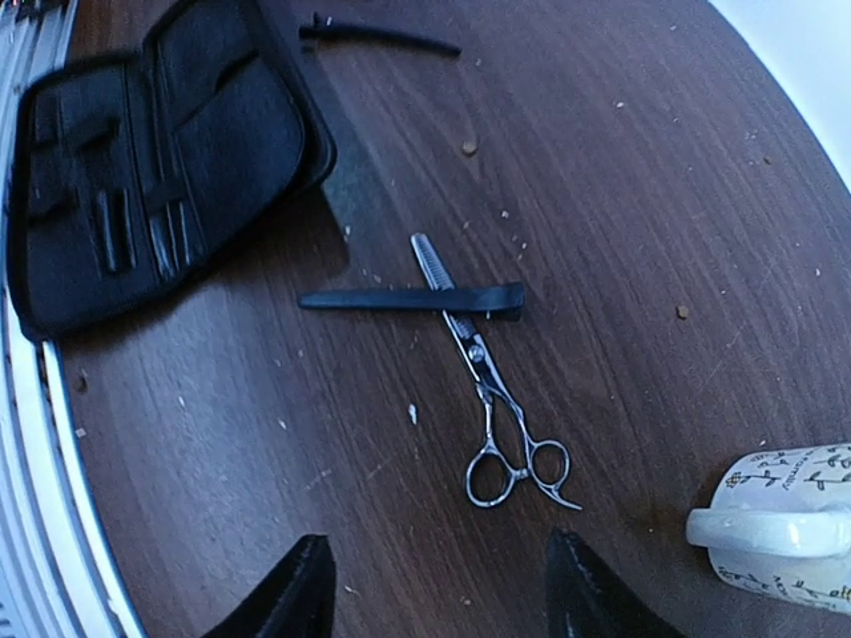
Alignment to the mug located at column 775, row 528, two components please: lateral and vertical. Use meters. Use a full sentence. Answer: To aim the arm at the mug located at column 775, row 528, jog it 0.135 metres right and 0.042 metres down.
Specify the displacement of the fingertips to the black hair clip located at column 326, row 29, resolved along the gripper's left-right, up-down and forward-back axes. Use meters. Use a full sentence. Answer: To land the fingertips on the black hair clip located at column 326, row 29, translate the gripper 0.079 metres left, 0.166 metres up and 0.272 metres forward.
Sideways move to line up with the scissors located at column 492, row 388, please. Use meters. Use a full sentence. Answer: The lateral move that lines the hand up with the scissors located at column 492, row 388 is 0.028 metres right.
If the gripper moves 0.04 metres in the direction it points, is it still short of the mug located at column 775, row 528, or not? (Y/N) Answer: N
Project the fingertip-to-scissors located at column 492, row 388 vector onto the approach axis: how long is it? Use meters. Use a full sentence. Answer: The remaining forward travel before the fingers are even with the scissors located at column 492, row 388 is 0.128 metres.
